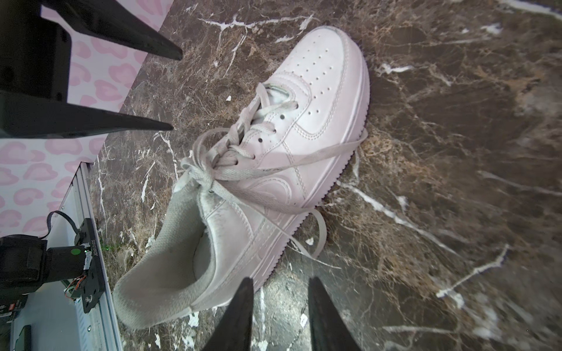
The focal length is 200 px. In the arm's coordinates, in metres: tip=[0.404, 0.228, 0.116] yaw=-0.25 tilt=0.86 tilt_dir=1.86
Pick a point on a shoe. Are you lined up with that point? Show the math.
Shoe: pixel (248, 189)
Spot straight below the gripper: (336, 259)
Offset right in the picture ~ -0.043 m
Offset up in the picture ~ 0.054 m
Picture right, in the arm's axes = (cos(yaw), sin(yaw)) = (cos(-0.25), sin(-0.25)) = (0.969, -0.247)
Picture up, in the arm's axes = (-sin(yaw), cos(yaw)) = (0.247, 0.969)
Move = offset right * picture right + offset up * picture up = -0.043 * (0.969, -0.247) + 0.054 * (0.247, 0.969) = (-0.028, 0.063) m
Target = tip + move = (0.404, 0.228) + (-0.028, 0.063) = (0.376, 0.291) m
Distance to move = sqrt((-0.028)**2 + 0.063**2) = 0.069 m
Lined up (within 0.02 m)? 0.069 >= 0.02, so no
